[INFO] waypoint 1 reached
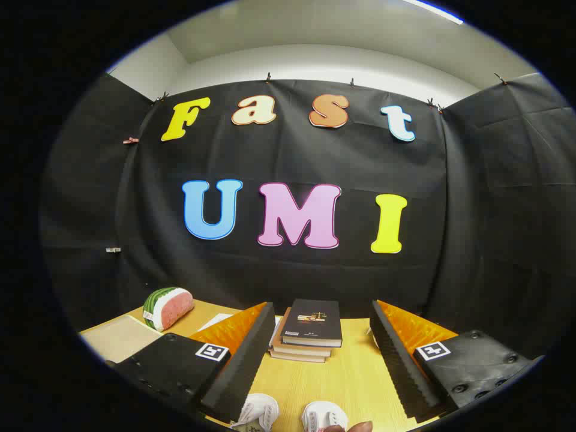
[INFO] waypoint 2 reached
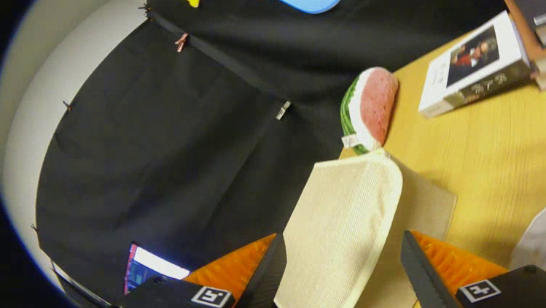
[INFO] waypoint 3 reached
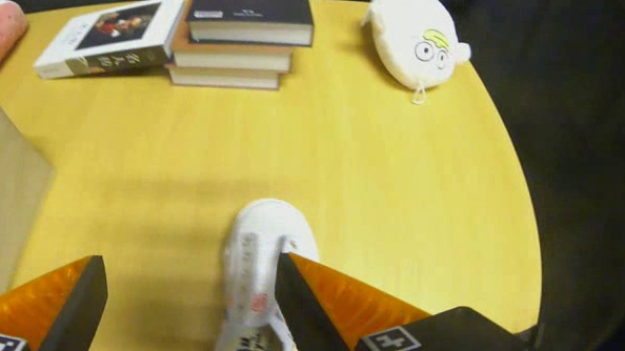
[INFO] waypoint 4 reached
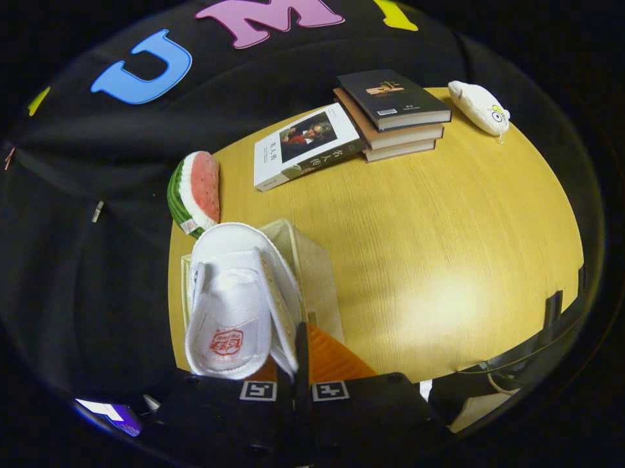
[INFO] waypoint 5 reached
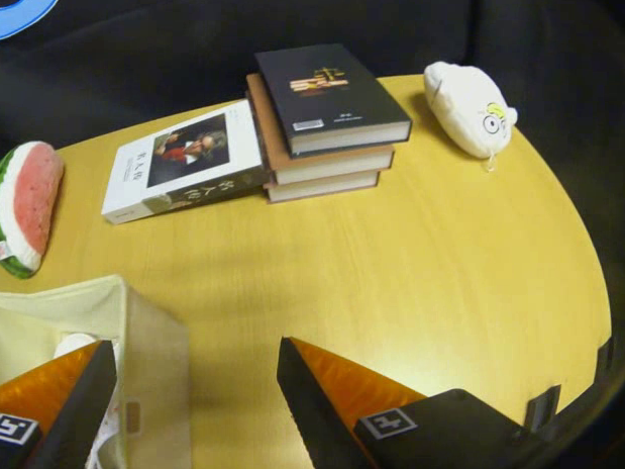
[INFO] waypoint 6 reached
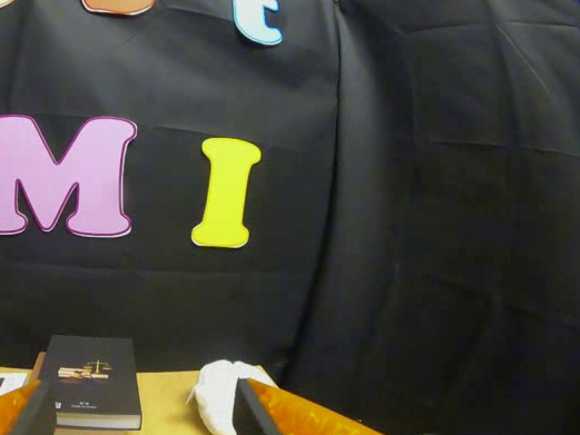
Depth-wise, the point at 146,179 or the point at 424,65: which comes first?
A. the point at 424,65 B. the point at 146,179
B
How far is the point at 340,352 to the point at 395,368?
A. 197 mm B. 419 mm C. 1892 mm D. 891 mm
A
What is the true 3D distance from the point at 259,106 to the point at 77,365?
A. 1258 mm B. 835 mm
B
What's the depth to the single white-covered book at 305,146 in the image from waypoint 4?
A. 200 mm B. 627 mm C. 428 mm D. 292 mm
C
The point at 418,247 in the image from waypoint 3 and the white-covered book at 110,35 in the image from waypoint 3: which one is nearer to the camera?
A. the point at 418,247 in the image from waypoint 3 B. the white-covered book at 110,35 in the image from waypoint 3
A
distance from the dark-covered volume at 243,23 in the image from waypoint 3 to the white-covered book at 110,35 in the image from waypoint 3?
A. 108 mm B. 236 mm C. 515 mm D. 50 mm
B
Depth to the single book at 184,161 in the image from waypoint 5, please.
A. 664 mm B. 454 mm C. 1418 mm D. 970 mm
B
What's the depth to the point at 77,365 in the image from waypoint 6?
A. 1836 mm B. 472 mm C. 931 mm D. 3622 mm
B
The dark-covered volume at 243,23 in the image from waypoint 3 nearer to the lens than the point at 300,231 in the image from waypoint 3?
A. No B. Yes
A
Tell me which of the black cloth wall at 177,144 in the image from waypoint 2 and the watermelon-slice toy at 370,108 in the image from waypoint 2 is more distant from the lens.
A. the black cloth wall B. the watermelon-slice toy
A
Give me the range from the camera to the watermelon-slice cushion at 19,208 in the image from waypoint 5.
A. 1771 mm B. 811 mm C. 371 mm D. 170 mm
C
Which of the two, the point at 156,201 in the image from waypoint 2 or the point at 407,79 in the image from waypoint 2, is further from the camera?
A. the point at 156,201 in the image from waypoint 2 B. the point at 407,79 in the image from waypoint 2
A
